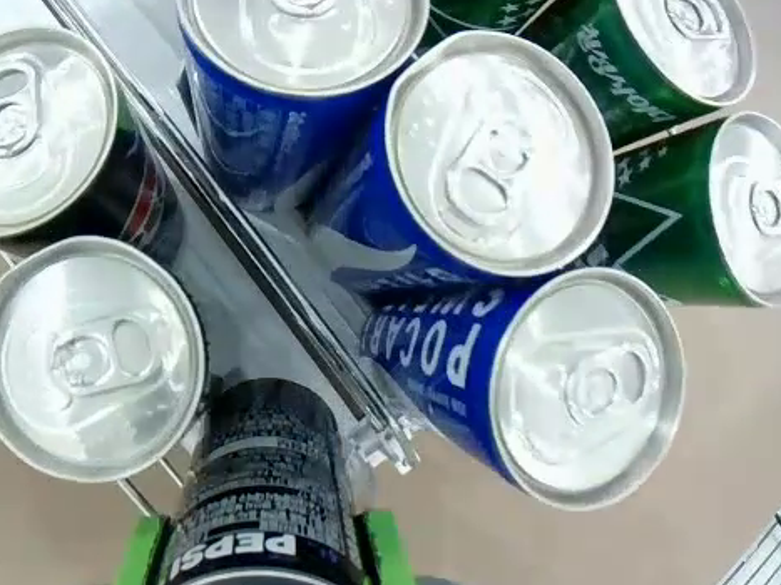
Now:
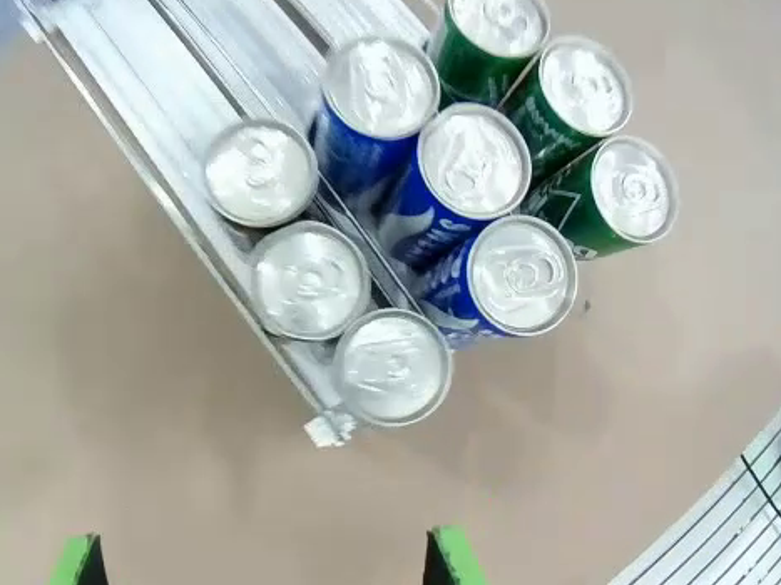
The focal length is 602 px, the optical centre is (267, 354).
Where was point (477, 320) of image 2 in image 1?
[494, 464]
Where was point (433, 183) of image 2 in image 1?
[418, 194]
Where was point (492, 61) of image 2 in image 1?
out of view
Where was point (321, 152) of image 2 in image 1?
[204, 125]
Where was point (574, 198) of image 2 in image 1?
[665, 217]
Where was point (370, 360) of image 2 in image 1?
hidden
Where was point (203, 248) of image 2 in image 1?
hidden
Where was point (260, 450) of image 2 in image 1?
hidden
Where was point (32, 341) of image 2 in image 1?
out of view
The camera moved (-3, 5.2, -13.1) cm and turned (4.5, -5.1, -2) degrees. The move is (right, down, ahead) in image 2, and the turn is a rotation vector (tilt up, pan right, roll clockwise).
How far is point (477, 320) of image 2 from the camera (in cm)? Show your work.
Same point in image 1: (494, 464)
Lens distortion: too large to triangulate
Depth ≈ 25.3 cm
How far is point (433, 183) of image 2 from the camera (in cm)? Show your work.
Same point in image 1: (418, 194)
Lens distortion: too large to triangulate
Depth ≈ 24.3 cm
